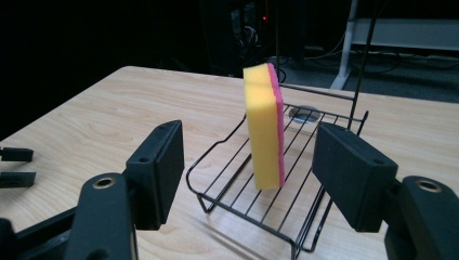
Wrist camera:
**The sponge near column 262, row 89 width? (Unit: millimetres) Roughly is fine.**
Around 28 millimeters, I'd say.

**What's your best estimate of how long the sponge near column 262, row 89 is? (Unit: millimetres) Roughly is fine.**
Somewhere around 124 millimeters.

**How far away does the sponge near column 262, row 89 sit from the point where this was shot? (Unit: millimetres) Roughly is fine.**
197 millimeters, roughly.

